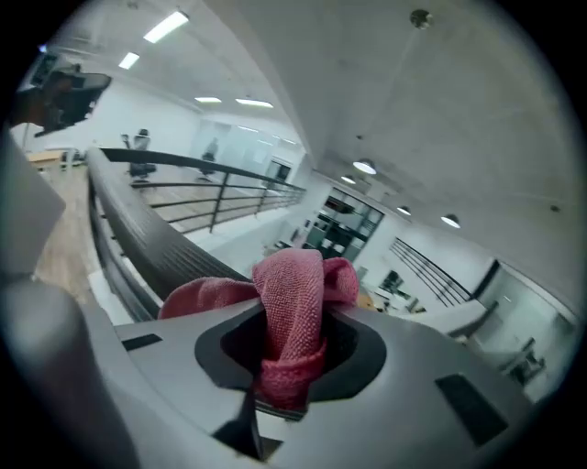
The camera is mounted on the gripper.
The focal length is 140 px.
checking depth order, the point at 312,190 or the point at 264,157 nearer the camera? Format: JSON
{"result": "point at 264,157"}
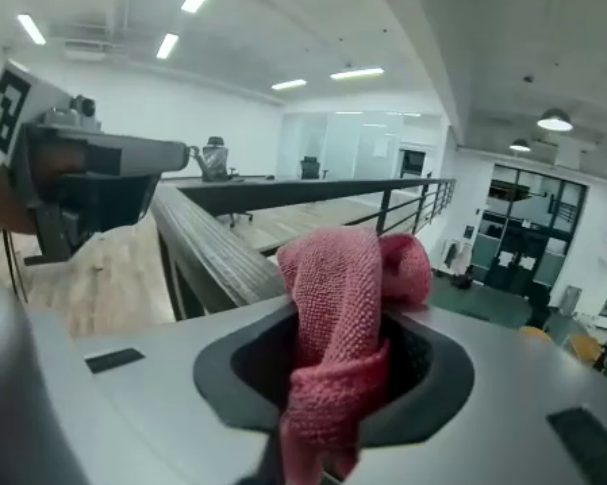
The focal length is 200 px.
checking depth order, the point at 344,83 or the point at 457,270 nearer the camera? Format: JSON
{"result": "point at 344,83"}
